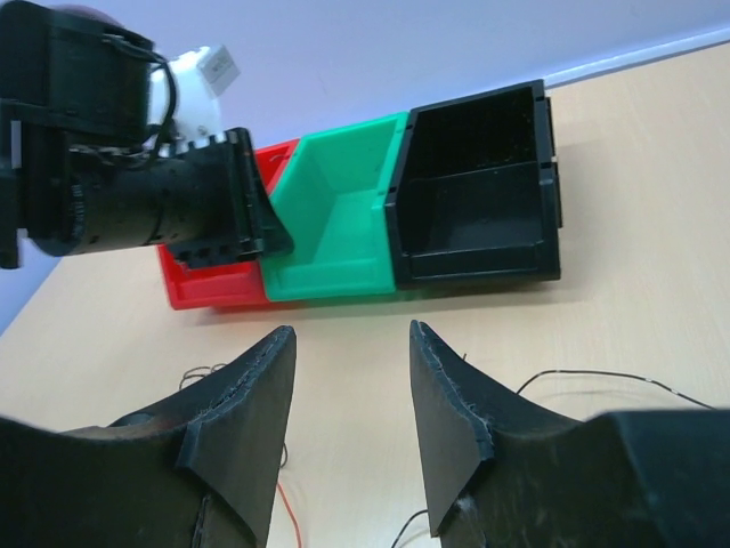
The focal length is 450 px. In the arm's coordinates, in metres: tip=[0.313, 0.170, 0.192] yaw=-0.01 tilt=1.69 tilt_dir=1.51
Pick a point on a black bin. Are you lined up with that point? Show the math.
Black bin: pixel (472, 206)
Where the gripper would land if it went straight down: (481, 514)
Gap right in the picture ≈ 0.046 m
Gap up in the picture ≈ 0.264 m
Picture right, in the arm's axes = (cos(yaw), sin(yaw)) = (cos(-0.01), sin(-0.01)) = (1.000, -0.010)
Picture up, in the arm's axes = (-sin(yaw), cos(yaw)) = (0.010, 1.000)
Move = gap right × picture right + gap up × picture up = 0.046 × (1.000, -0.010) + 0.264 × (0.010, 1.000) = (0.049, 0.264) m
Target = tip + move = (0.313, 0.170) + (0.049, 0.264) = (0.362, 0.434) m
Distance to move = √(0.049² + 0.264²) = 0.269 m
Lined up (within 0.02 m)? 0.269 ≥ 0.02, so no
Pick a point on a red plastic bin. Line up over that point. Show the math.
Red plastic bin: pixel (232, 284)
Where the gripper would land if it went straight down: (481, 514)
Gap right in the picture ≈ -0.182 m
Gap up in the picture ≈ 0.209 m
Picture right, in the arm's axes = (cos(yaw), sin(yaw)) = (cos(-0.01), sin(-0.01)) = (1.000, -0.010)
Picture up, in the arm's axes = (-sin(yaw), cos(yaw)) = (0.010, 1.000)
Move = gap right × picture right + gap up × picture up = -0.182 × (1.000, -0.010) + 0.209 × (0.010, 1.000) = (-0.180, 0.211) m
Target = tip + move = (0.313, 0.170) + (-0.180, 0.211) = (0.133, 0.381) m
Distance to move = √((-0.180)² + 0.211²) = 0.277 m
Lined up already (within 0.02 m)? 0.277 ≥ 0.02, so no
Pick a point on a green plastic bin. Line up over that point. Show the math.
Green plastic bin: pixel (327, 199)
Where the gripper would land if it went straight down: (481, 514)
Gap right in the picture ≈ -0.103 m
Gap up in the picture ≈ 0.341 m
Picture right, in the arm's axes = (cos(yaw), sin(yaw)) = (cos(-0.01), sin(-0.01)) = (1.000, -0.010)
Picture up, in the arm's axes = (-sin(yaw), cos(yaw)) = (0.010, 1.000)
Move = gap right × picture right + gap up × picture up = -0.103 × (1.000, -0.010) + 0.341 × (0.010, 1.000) = (-0.100, 0.342) m
Target = tip + move = (0.313, 0.170) + (-0.100, 0.342) = (0.213, 0.512) m
Distance to move = √((-0.100)² + 0.342²) = 0.356 m
Lined up already (within 0.02 m)? 0.356 ≥ 0.02, so no
